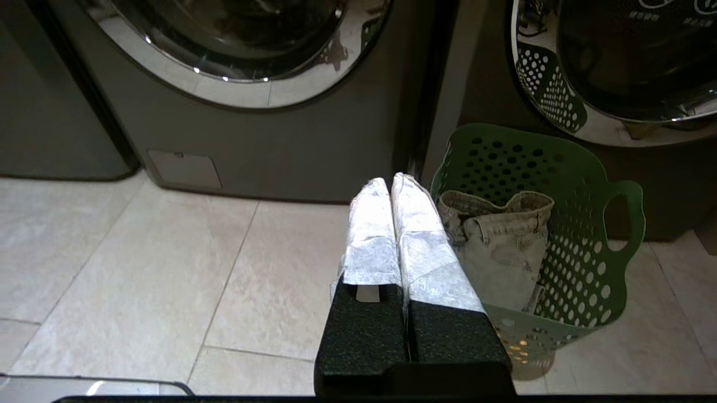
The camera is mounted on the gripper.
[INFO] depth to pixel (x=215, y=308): 78.6 cm.
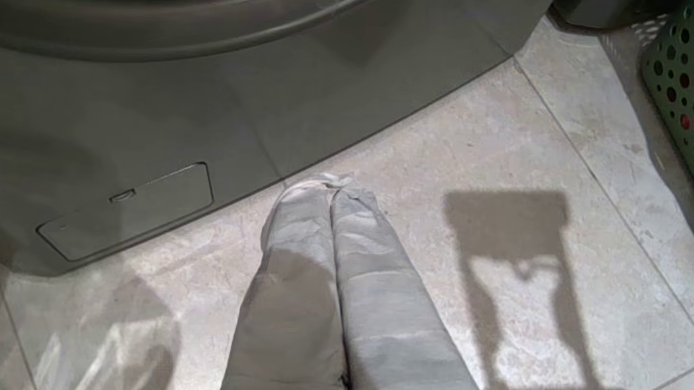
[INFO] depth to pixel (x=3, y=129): 40.6 cm.
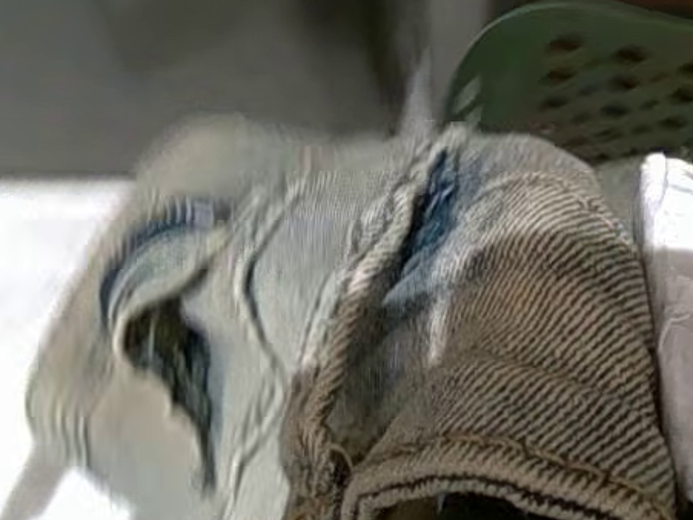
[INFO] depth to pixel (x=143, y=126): 79.7 cm.
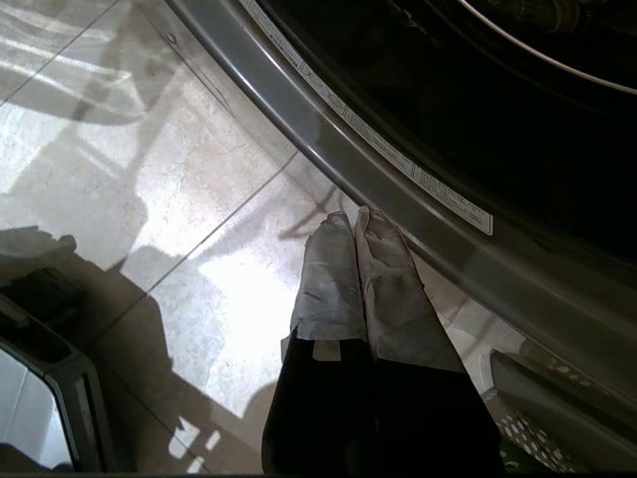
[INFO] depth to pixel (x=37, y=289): 55.7 cm.
